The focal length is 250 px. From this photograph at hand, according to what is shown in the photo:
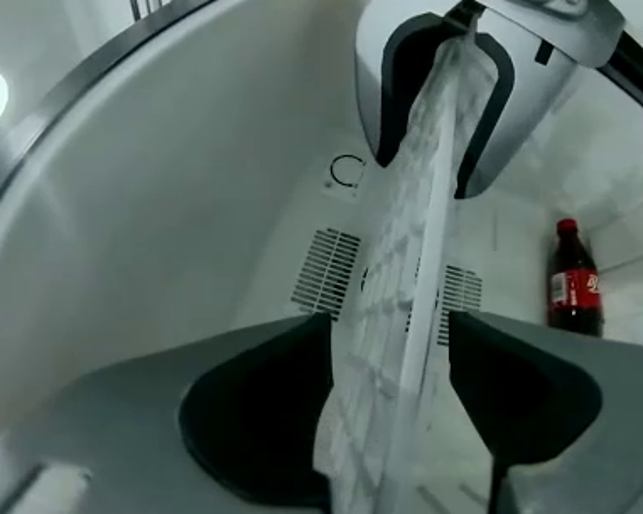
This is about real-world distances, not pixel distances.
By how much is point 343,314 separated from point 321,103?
21.0 cm

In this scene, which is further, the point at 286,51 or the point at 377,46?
the point at 286,51

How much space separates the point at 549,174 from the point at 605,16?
0.267m

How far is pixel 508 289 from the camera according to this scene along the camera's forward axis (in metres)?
0.254

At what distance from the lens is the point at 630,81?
88 mm

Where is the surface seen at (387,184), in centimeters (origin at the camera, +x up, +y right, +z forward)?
(8.5, 7.6, 28.7)

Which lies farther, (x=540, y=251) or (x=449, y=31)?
(x=540, y=251)

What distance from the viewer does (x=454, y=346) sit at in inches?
3.56

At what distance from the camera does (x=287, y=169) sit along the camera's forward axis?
9.35 inches

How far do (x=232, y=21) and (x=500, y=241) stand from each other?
0.335 metres

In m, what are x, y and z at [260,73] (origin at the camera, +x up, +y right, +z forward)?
(0.098, -0.040, 0.121)

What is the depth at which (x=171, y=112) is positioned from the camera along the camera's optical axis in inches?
3.35

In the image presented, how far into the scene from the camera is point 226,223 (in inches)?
6.85

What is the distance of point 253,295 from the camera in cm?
25.3

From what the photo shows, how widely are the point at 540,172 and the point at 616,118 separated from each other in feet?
0.376

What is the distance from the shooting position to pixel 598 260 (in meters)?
0.205

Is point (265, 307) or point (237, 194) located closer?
point (237, 194)

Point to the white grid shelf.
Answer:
(410, 257)
